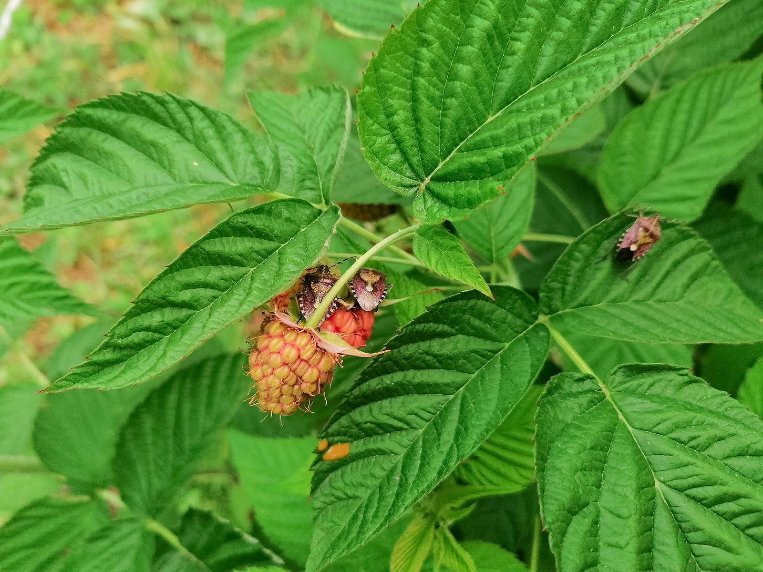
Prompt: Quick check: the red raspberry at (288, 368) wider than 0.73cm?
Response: yes

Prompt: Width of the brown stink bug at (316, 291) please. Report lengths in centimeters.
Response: That'd be about 0.7cm.

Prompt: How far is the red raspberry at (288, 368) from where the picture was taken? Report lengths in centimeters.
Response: Roughly 13.9cm.

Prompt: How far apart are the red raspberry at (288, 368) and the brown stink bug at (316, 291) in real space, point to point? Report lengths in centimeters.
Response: 1.7cm

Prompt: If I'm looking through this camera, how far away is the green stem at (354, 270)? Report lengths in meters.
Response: 0.139m.

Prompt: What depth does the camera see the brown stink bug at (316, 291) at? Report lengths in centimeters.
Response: About 14.4cm.

